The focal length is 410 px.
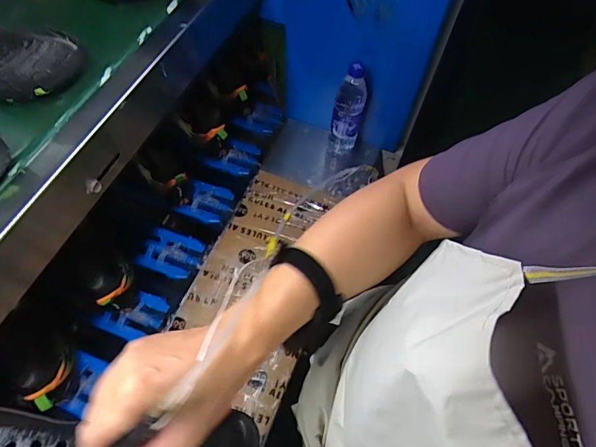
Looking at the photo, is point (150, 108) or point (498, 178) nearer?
point (498, 178)

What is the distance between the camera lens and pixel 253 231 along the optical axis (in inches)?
34.30

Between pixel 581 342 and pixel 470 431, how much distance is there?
0.071 m

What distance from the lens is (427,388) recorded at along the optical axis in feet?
0.725

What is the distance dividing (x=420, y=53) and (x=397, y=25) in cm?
18.2

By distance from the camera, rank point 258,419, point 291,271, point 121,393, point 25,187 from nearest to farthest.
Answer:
point 121,393 → point 291,271 → point 25,187 → point 258,419

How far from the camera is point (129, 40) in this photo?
0.596m

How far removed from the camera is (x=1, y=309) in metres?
0.763

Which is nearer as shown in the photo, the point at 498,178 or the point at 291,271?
the point at 498,178

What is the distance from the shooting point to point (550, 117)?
10.38 inches

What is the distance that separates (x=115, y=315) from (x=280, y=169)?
1.755 feet

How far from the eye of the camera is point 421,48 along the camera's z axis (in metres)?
1.029

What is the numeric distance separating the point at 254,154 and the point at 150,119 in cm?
26.1

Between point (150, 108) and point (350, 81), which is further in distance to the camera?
point (150, 108)

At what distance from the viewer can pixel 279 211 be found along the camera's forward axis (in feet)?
2.943

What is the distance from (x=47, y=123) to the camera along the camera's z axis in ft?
1.613

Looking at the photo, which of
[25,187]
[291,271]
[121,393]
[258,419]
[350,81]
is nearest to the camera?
[121,393]

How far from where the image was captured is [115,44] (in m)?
0.604

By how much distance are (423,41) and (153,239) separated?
79.6 cm

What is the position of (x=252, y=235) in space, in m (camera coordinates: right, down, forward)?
(-0.097, 0.026, 0.867)

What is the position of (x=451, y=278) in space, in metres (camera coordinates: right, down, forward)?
(0.099, 0.035, 0.262)

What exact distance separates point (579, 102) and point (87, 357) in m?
0.823

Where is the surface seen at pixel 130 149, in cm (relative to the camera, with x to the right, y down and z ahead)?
(-39.6, -17.5, 96.5)
